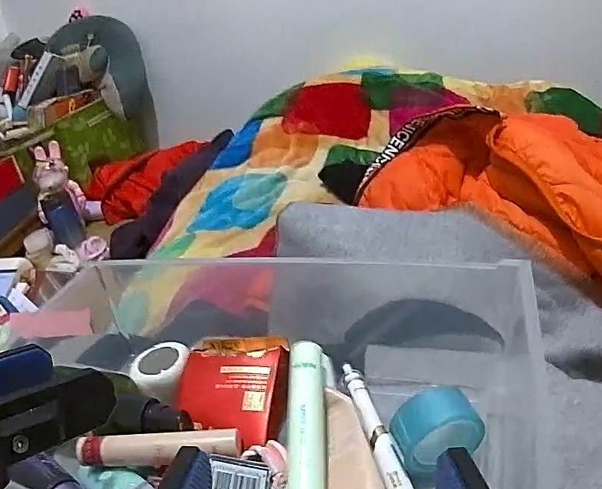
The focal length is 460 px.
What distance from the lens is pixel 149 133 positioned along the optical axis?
6.398 ft

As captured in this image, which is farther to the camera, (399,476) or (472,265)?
(472,265)

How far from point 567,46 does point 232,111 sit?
127.6cm

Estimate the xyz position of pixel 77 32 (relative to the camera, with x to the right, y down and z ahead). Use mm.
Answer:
(-911, -928, 1641)

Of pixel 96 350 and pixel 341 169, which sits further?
pixel 341 169

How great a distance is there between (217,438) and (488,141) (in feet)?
1.19

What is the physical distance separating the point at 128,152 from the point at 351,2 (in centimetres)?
102.4

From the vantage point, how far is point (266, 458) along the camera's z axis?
7.43 inches

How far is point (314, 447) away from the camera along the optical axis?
17.9 cm

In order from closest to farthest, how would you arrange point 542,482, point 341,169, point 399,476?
point 542,482 → point 399,476 → point 341,169

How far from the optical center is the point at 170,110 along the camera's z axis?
73.45 inches

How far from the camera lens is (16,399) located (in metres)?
0.11

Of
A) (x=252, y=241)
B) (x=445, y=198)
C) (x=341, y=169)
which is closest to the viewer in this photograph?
(x=445, y=198)

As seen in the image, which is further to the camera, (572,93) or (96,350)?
(572,93)

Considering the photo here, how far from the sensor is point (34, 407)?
11.0cm

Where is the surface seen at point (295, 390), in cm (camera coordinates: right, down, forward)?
(-0.3, 6.5, 20.3)

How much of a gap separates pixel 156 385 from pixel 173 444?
4.8 cm

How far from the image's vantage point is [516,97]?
0.78m

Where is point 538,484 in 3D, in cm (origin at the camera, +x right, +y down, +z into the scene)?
(6.2, 5.9, 9.7)

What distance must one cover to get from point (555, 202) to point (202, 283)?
29.1 centimetres

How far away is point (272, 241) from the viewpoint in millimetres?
534

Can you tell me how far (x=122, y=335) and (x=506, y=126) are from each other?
1.267ft

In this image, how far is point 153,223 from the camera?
0.88 metres
